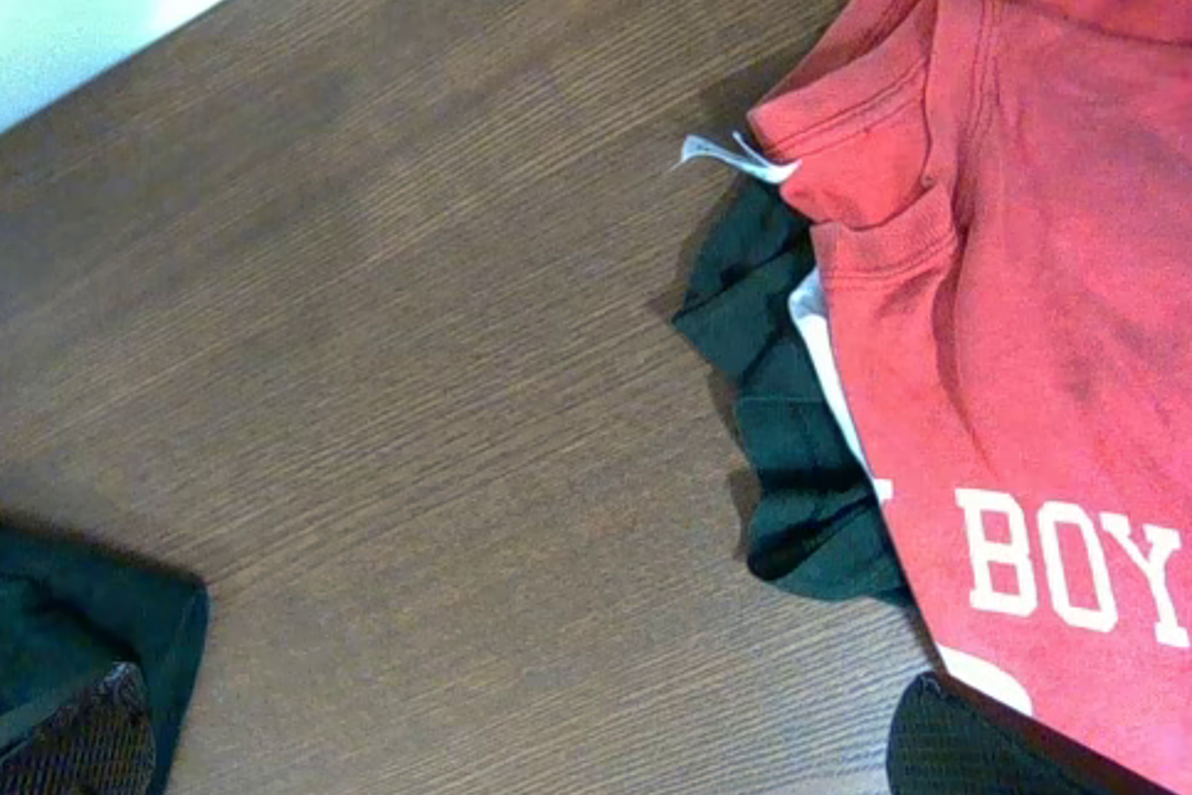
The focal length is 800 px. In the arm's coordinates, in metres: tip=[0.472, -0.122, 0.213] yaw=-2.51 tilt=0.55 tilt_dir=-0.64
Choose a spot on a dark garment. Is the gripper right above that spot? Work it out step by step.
Dark garment: at (818, 551)
Spot straight below the gripper: (621, 565)
Error right in the image ≈ 0.070 m
Error up in the image ≈ 0.007 m
Image right, in the arm's axes = (cos(yaw), sin(yaw)) = (cos(-2.51), sin(-2.51)) = (-0.807, -0.590)
Image up, in the arm's axes = (-sin(yaw), cos(yaw)) = (0.590, -0.807)
Move = error right * image right + error up * image up = 0.070 * (-0.807, -0.590) + 0.007 * (0.590, -0.807) = (-0.052, -0.047) m
Target = tip + move = (0.472, -0.122) + (-0.052, -0.047) = (0.420, -0.169) m
Length of the move = sqrt((-0.052)^2 + (-0.047)^2) = 0.070 m
Lined up (within 0.02 m)? 0.070 >= 0.02, so no
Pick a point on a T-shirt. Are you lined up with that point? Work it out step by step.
T-shirt: at (1050, 183)
Spot straight below the gripper: (621, 565)
Error right in the image ≈ 0.145 m
Error up in the image ≈ 0.133 m
Image right, in the arm's axes = (cos(yaw), sin(yaw)) = (cos(-2.51), sin(-2.51)) = (-0.807, -0.590)
Image up, in the arm's axes = (-sin(yaw), cos(yaw)) = (0.590, -0.807)
Move = error right * image right + error up * image up = 0.145 * (-0.807, -0.590) + 0.133 * (0.590, -0.807) = (-0.039, -0.193) m
Target = tip + move = (0.472, -0.122) + (-0.039, -0.193) = (0.433, -0.315) m
Length of the move = sqrt((-0.039)^2 + (-0.193)^2) = 0.197 m
Lined up (within 0.02 m)? 0.197 >= 0.02, so no
